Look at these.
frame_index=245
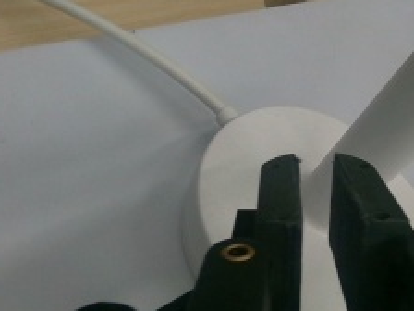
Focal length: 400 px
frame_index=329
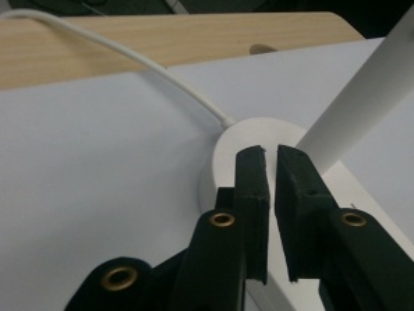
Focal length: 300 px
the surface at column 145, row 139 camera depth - 20.4cm
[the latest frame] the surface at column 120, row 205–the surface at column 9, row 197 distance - 5.2cm
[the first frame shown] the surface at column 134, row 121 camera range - 19.3cm
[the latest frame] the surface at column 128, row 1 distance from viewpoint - 162.8cm
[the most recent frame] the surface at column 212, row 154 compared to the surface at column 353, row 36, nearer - the surface at column 212, row 154
